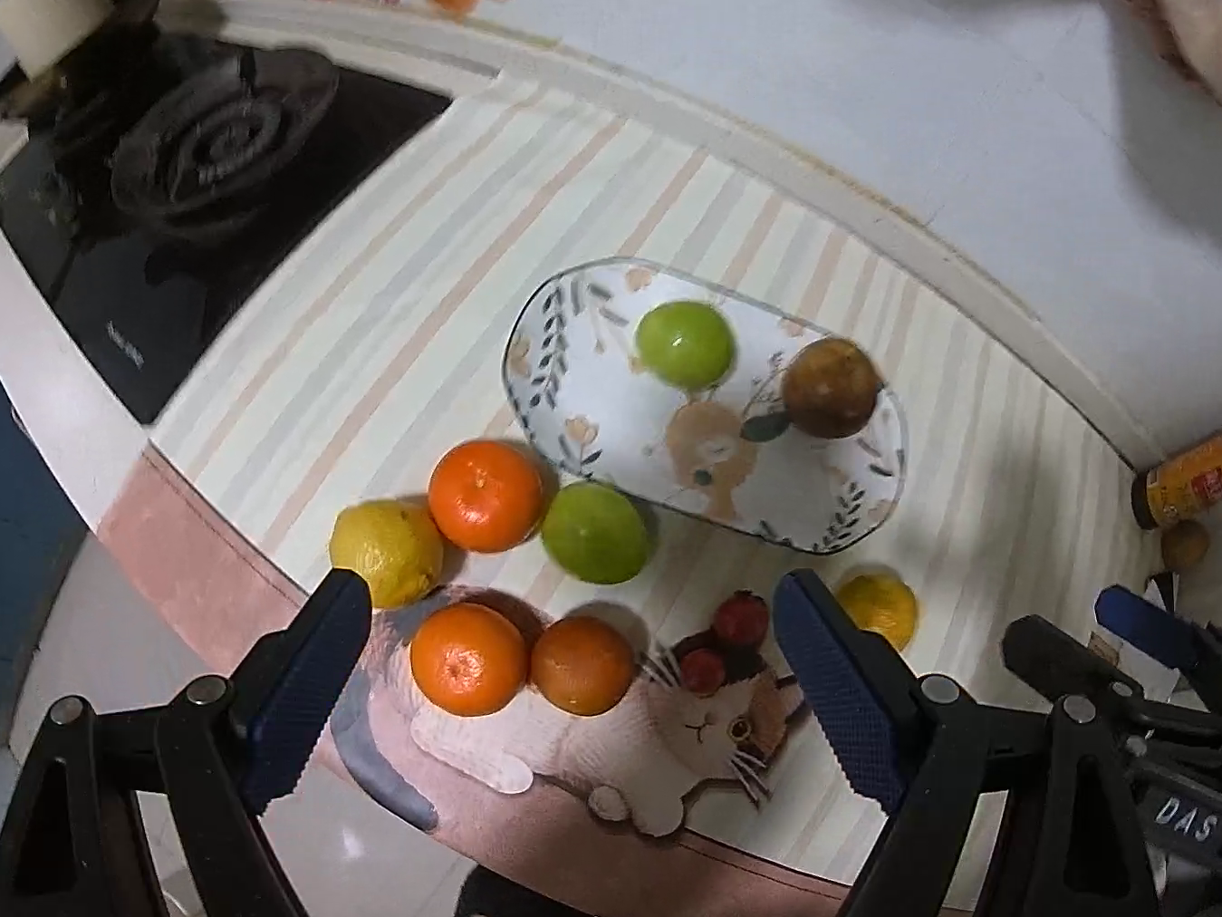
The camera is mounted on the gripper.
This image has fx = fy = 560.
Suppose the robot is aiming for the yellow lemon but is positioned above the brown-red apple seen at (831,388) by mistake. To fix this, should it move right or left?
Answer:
left
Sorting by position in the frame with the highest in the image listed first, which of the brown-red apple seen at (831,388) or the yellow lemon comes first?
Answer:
the brown-red apple
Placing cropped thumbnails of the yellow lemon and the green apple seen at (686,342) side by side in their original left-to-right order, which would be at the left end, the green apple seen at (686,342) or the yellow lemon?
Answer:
the yellow lemon
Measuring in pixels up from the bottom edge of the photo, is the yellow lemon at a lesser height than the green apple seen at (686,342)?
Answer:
yes
